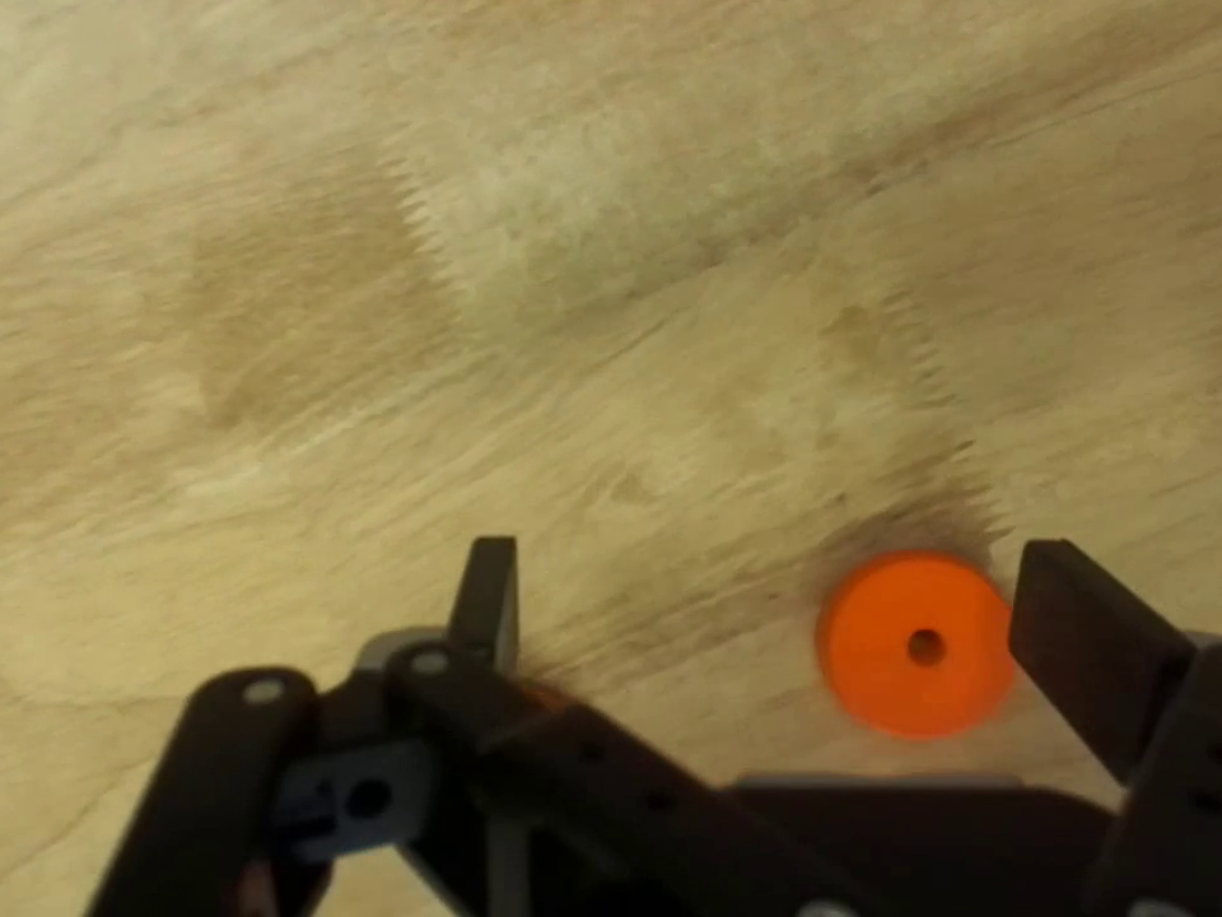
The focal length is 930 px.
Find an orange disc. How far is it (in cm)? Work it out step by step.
Position in the image: (917, 660)
Edge pixels: (908, 552), (922, 738)
Apparent size = √((922 − 908)² + (738 − 552)²) = 187 px
Real size ≈ 3.6 cm
Depth = focal length × real size / apparent size = 930 × 3.6 / 187 = 17.9 cm
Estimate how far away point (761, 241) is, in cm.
18.4
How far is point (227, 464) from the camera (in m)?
0.197
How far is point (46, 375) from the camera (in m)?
0.199
